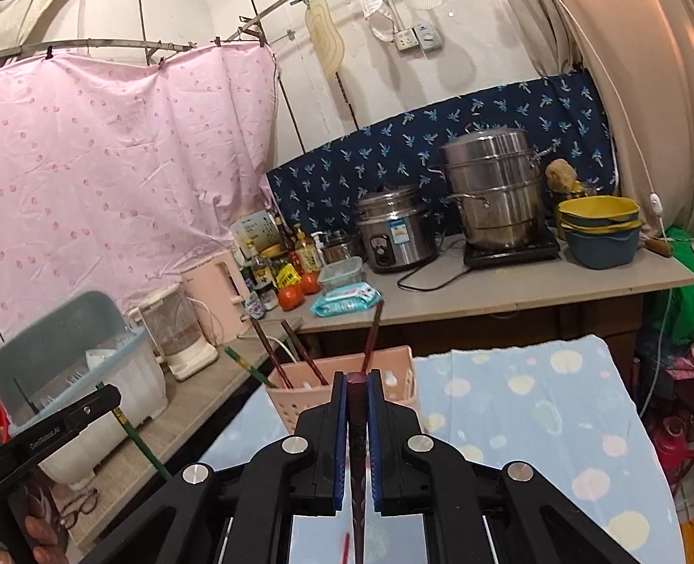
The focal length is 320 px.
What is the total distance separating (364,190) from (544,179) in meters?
0.710

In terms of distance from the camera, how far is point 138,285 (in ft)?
2.721

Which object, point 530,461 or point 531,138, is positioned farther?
point 531,138

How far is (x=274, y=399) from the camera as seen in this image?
38.4cm

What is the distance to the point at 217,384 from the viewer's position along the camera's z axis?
2.147 ft

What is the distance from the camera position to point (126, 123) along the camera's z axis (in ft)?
2.622

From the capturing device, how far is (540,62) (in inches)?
33.33

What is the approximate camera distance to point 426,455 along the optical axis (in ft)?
0.221

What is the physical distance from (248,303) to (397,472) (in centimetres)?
100.5

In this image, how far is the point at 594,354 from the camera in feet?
1.365

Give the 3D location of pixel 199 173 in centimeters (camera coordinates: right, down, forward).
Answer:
(-58.2, -43.3, 112.6)

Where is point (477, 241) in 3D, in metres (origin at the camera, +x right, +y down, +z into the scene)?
(0.370, -0.121, 0.861)

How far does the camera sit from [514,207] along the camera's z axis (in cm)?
75.1

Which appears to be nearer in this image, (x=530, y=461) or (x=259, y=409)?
(x=530, y=461)

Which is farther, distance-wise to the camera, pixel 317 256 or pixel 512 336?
pixel 317 256

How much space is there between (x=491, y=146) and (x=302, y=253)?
0.821m

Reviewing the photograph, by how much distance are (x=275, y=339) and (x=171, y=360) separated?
306 millimetres

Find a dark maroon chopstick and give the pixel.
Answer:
(358, 498)
